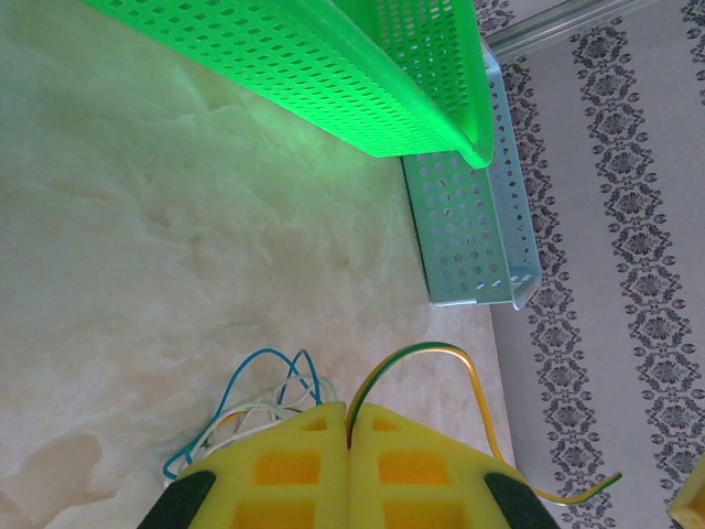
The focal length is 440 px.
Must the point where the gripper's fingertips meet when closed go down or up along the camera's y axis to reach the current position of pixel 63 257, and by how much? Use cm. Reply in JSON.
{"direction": "up", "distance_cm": 3.8}

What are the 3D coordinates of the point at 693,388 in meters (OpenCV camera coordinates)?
(0.464, 0.160, 0.571)

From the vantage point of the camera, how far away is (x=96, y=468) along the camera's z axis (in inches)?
6.09

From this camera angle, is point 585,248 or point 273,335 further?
point 585,248

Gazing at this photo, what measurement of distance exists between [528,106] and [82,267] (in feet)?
2.326

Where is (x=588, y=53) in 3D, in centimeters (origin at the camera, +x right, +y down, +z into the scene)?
(36.8, -32.4, 64.7)

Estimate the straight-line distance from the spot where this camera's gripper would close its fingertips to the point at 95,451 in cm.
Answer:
11.5

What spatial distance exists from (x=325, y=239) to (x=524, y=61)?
58.9cm

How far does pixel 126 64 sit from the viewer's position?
0.633 feet

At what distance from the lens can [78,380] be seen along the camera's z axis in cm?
15.5

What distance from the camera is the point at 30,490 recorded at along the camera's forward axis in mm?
137

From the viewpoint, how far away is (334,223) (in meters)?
0.318

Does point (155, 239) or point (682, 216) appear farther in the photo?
point (682, 216)

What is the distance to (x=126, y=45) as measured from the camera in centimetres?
19.5

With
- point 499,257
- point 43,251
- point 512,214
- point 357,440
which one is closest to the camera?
point 357,440

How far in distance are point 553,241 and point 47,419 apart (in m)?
0.679

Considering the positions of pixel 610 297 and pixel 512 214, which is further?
pixel 610 297

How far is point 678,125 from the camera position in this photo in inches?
23.11

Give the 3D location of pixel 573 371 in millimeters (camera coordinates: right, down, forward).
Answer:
(343, 156, 647)

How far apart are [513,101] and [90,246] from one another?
706 millimetres

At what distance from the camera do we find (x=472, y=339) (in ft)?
1.774

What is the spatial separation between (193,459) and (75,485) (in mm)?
49

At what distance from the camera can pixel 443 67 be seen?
38.9 centimetres

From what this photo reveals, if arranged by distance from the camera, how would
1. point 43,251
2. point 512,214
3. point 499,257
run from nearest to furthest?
point 43,251, point 499,257, point 512,214

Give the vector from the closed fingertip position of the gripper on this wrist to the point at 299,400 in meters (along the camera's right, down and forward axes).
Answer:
(-0.028, 0.043, 0.158)

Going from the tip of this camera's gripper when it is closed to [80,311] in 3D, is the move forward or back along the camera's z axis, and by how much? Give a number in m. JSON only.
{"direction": "forward", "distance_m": 0.066}

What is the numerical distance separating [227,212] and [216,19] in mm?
91
